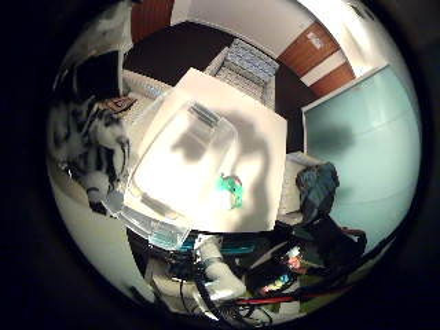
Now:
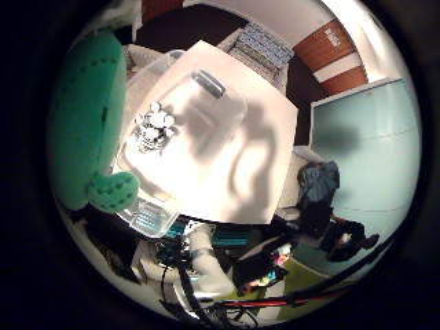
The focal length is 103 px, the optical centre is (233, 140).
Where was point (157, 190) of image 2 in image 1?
[167, 210]
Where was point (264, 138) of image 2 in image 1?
[258, 150]
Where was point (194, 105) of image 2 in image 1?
[192, 132]
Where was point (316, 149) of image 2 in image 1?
[311, 152]
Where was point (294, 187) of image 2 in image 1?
[294, 192]
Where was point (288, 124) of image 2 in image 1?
[278, 136]
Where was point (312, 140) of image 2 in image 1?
[307, 144]
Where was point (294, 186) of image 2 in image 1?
[294, 191]
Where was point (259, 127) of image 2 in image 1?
[251, 141]
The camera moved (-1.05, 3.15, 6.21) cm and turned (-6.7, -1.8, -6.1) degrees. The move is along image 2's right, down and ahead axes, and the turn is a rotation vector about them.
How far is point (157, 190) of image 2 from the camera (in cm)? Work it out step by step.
Match in image 1: (167, 210)
Lens distortion: too large to triangulate
Depth ≈ 27.9 cm
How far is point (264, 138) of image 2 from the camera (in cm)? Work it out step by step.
Match in image 1: (258, 150)
Lens distortion: small
Without the rotation = (258, 150) rotated by (6.7, 1.8, 6.1) degrees = (261, 141)
Disparity in x = 261 - 264 = -3 px, too small to triangulate
Depth ≈ 52.2 cm
